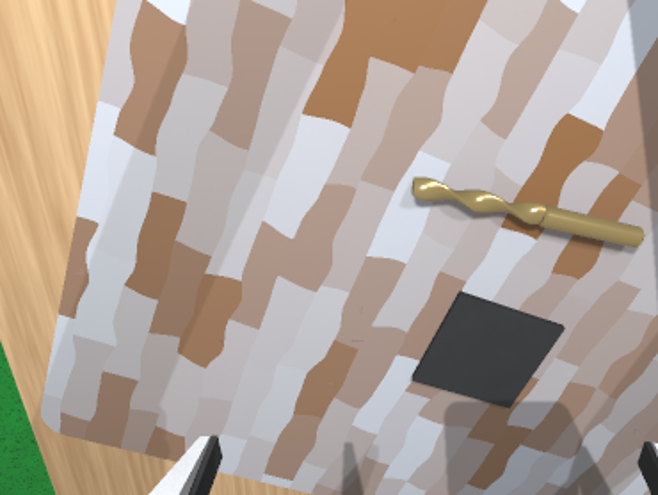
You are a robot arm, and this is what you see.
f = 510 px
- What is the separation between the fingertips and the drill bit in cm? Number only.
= 12.6
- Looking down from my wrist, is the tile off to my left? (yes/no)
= No.
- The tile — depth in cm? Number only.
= 26.6
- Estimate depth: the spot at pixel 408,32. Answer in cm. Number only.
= 19.5
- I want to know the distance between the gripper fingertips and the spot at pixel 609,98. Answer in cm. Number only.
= 15.8
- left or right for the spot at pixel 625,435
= right
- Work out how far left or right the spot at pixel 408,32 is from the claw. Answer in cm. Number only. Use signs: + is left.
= +0.6
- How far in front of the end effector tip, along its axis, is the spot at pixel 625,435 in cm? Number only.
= 12.4
